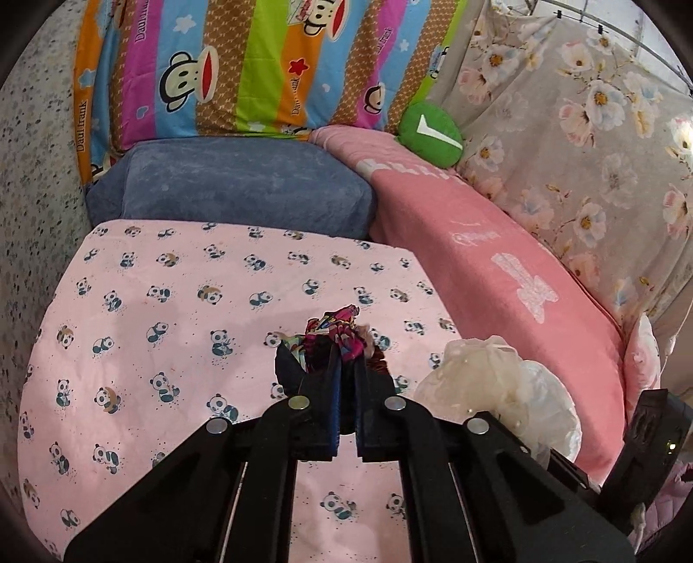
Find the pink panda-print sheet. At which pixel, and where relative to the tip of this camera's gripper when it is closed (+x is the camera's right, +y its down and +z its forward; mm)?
[173, 303], offset (-226, -6, 163)

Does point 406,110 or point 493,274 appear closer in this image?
point 493,274

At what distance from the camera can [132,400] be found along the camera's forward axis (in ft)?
0.63

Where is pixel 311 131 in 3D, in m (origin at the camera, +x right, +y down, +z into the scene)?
(-0.146, -0.603, 0.951)

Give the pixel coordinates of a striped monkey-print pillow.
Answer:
(259, 64)

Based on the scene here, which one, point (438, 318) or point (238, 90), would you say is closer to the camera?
point (438, 318)

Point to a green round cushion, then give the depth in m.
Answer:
[432,134], 1.097 m

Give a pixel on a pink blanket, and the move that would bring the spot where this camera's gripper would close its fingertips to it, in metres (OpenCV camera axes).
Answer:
[497, 269], offset (0.364, -0.063, 0.444)

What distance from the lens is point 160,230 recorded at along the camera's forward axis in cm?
37.2

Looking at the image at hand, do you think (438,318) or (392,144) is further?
(392,144)

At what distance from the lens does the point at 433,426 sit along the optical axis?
0.216ft

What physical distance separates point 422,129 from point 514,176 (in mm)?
488

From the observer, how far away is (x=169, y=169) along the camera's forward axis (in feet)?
1.61

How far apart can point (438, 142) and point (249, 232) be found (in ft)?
3.53

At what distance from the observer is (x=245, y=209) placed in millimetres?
561

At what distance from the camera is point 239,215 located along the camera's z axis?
0.55 m

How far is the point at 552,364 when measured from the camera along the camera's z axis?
0.43 m

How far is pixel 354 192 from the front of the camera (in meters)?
0.77

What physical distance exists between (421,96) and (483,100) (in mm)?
312

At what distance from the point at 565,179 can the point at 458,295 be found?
2.592 feet

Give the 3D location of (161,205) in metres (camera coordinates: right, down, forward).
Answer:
(-0.382, -0.156, 0.434)

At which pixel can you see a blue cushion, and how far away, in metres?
(243, 186), 0.559 metres
